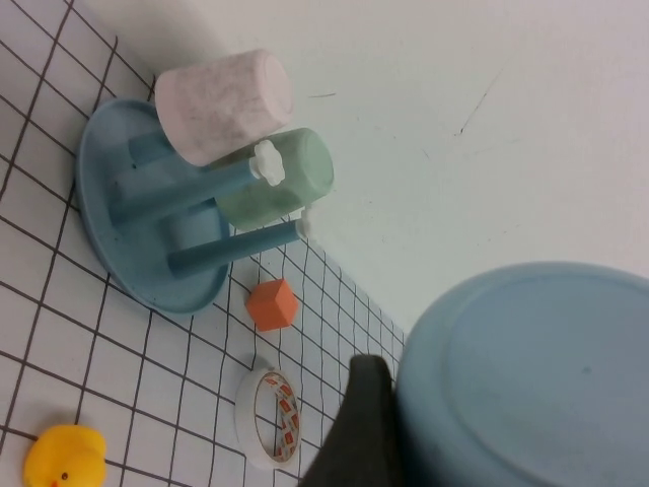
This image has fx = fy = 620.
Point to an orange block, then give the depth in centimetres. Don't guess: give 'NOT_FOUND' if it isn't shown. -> <271, 305>, 62 cm
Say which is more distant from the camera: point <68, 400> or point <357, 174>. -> Point <357, 174>.
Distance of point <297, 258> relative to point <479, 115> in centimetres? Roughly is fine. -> 28 cm.
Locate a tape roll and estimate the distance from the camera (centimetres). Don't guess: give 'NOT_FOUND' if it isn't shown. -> <269, 416>, 61 cm
